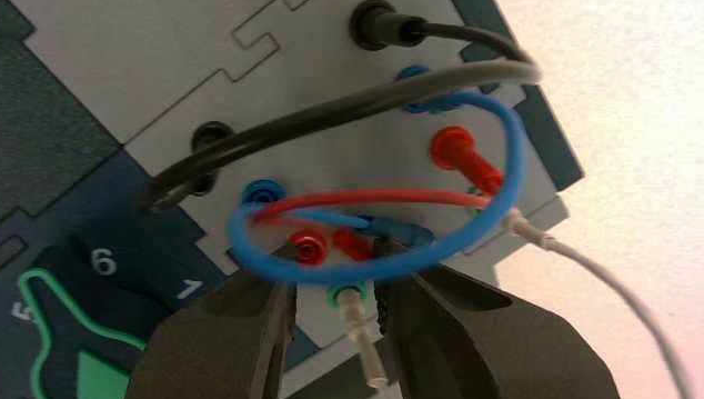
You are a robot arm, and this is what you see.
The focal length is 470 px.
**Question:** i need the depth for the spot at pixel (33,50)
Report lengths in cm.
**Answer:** 12 cm

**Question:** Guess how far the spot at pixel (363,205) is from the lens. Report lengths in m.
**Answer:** 0.15 m

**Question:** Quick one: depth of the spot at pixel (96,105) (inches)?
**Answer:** 5 in

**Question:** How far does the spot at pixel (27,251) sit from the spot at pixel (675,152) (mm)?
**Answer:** 308 mm

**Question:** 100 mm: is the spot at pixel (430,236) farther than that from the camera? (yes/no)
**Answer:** yes

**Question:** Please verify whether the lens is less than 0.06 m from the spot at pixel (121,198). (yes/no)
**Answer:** no

